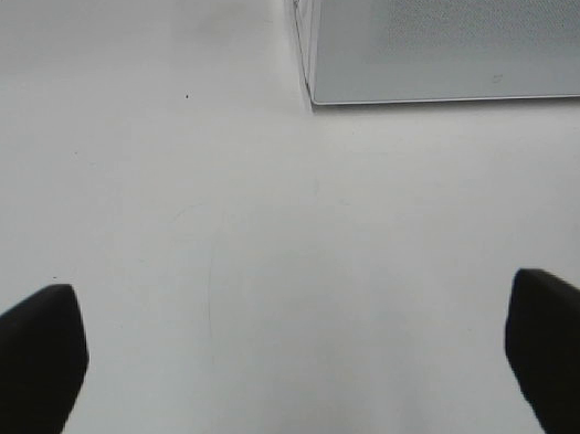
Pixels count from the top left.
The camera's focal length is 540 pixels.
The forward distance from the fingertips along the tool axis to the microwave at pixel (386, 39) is 16.7 in.
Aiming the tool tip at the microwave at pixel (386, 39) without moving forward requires 3.4 in right and 1.8 in up.
